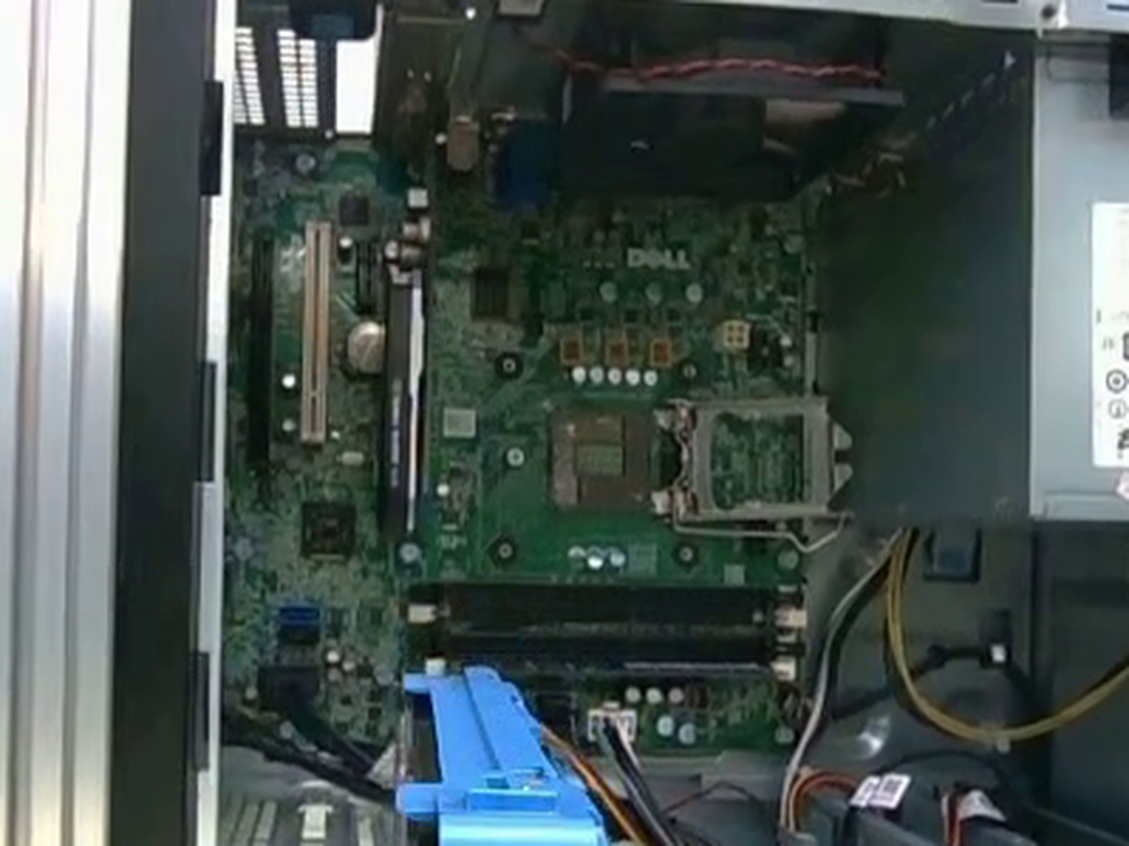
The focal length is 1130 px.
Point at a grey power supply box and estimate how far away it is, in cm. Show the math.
Location: (1054, 301)
Endpoints: (1055, 52), (1055, 519)
Size in pixels = 519 - 52 = 467 px
Real size ≈ 13.8 cm
Depth = focal length · real size / size in pixels = 1130 · 13.8 / 467 = 33.4 cm
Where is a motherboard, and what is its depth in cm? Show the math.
Location: (530, 451)
Endpoints: (528, 692), (537, 205)
Size in pixels = √((537 - 528)² + (692 - 205)²) = 487 px
Real size ≈ 19.8 cm
Depth = focal length · real size / size in pixels = 1130 · 19.8 / 487 = 45.9 cm
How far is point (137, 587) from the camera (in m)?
0.289
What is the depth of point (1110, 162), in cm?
32.8
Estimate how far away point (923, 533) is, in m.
0.474
